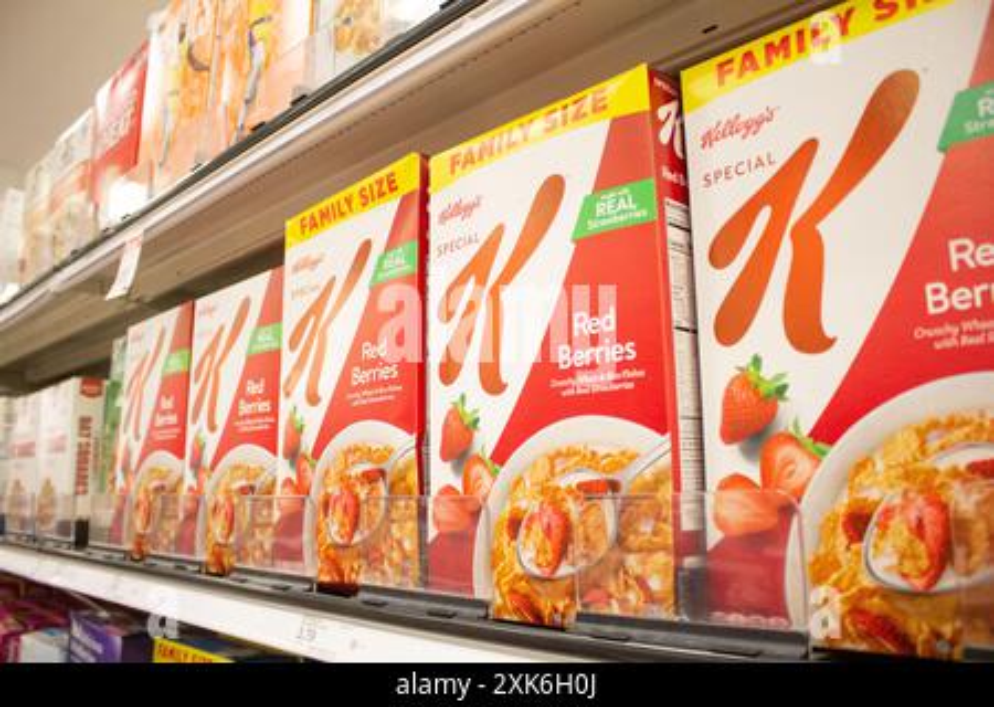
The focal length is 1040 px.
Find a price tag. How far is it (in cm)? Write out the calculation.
Position in the image: (127, 268)
Edges: (115, 299), (140, 233)
Span in the image = √((140 − 115)² + (299 − 233)²) = 71 px
Physical span ≈ 7.5 cm
Depth = focal length × physical span ÷ span in the image = 1040 × 7.5 ÷ 71 = 109.9 cm
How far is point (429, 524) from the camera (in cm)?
70.6
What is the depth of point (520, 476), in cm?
66.7
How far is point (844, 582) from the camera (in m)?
0.525
